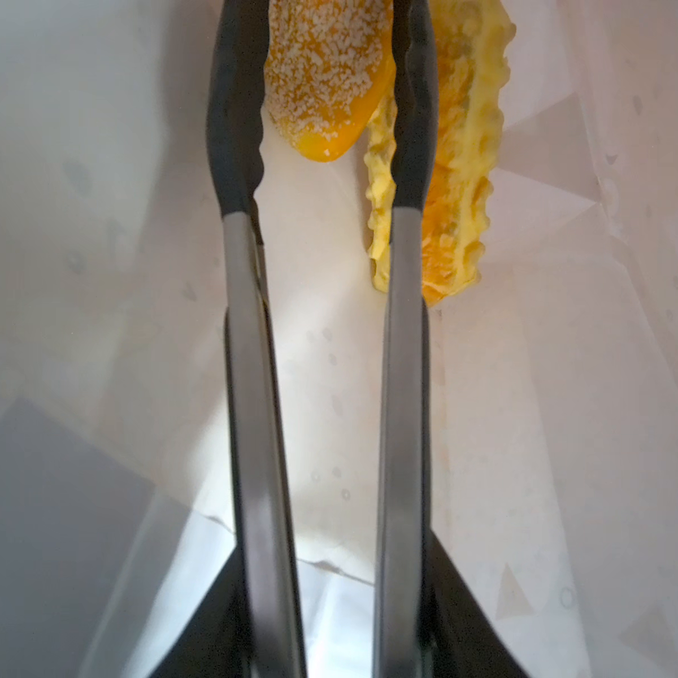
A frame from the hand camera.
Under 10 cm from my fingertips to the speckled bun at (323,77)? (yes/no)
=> no
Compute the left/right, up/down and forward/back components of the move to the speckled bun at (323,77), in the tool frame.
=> left 0.4 cm, up 10.5 cm, forward 11.4 cm
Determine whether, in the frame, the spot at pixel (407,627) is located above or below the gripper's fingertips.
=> below
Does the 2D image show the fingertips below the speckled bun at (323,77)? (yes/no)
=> yes
